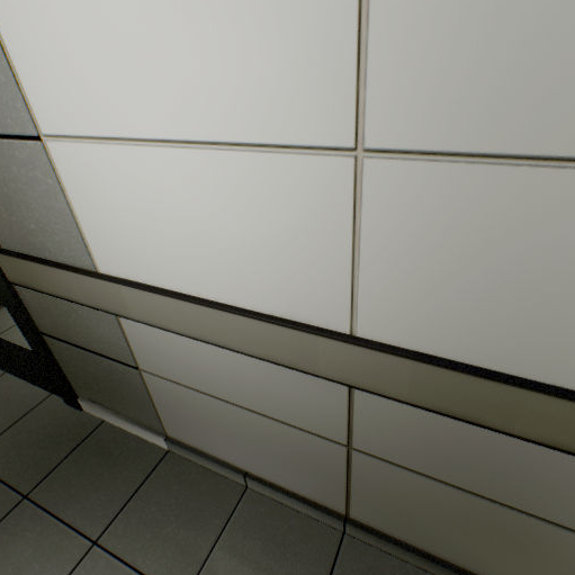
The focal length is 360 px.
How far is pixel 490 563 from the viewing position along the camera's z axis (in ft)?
4.12

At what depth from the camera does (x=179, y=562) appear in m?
1.55

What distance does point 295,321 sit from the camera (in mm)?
1014

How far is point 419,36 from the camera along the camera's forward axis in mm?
574

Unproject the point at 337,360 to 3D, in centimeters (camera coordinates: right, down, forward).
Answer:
(14, 20, 99)

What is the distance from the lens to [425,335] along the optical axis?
34.4 inches

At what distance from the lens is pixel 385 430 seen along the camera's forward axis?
3.71 ft

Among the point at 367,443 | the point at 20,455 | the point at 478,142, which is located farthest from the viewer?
the point at 20,455

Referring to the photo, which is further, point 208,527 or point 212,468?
point 212,468

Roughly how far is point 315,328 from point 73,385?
1.86 meters

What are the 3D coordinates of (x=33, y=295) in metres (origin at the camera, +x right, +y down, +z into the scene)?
(-1.21, 0.04, 1.77)

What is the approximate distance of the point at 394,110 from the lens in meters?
0.65

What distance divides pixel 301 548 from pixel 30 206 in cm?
175

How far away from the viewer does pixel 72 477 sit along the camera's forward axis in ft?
6.28

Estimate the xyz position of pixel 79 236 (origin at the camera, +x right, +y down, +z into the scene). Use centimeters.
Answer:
(-75, -18, 133)

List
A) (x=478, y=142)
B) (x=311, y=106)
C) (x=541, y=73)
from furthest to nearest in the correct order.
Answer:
(x=311, y=106) → (x=478, y=142) → (x=541, y=73)

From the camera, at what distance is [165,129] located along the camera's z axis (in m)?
0.90

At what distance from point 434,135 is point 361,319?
470 millimetres

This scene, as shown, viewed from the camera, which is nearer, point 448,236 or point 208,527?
point 448,236

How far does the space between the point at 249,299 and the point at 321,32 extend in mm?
694

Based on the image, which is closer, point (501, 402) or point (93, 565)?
point (501, 402)

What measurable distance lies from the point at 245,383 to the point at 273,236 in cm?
65

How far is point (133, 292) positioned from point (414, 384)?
96 centimetres
